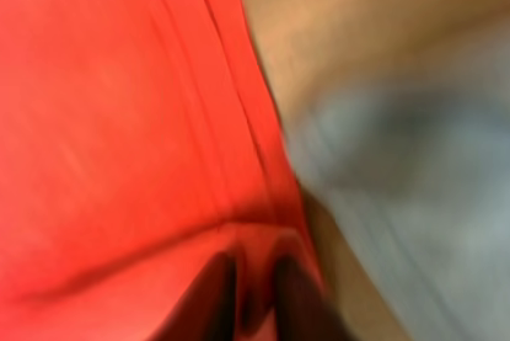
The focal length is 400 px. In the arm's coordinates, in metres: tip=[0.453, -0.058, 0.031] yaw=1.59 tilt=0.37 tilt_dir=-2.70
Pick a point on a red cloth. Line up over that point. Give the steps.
Red cloth: pixel (75, 160)
Where the gripper would land: (270, 224)
Error right in the image ≈ -0.071 m
Error up in the image ≈ 0.018 m
Image right, in the arm's axes = (cos(yaw), sin(yaw)) = (cos(1.59), sin(1.59)) = (-0.019, 1.000)
Image up, in the arm's axes = (-sin(yaw), cos(yaw)) = (-1.000, -0.019)
Move = error right · image right + error up · image up = -0.071 · (-0.019, 1.000) + 0.018 · (-1.000, -0.019) = (-0.017, -0.071) m
Goal = tip + move = (0.453, -0.058) + (-0.017, -0.071) = (0.436, -0.129) m
Distance to move = √((-0.017)² + (-0.071)²) = 0.073 m
Lined up to begin with (within 0.02 m)? 0.073 ≥ 0.02, so no
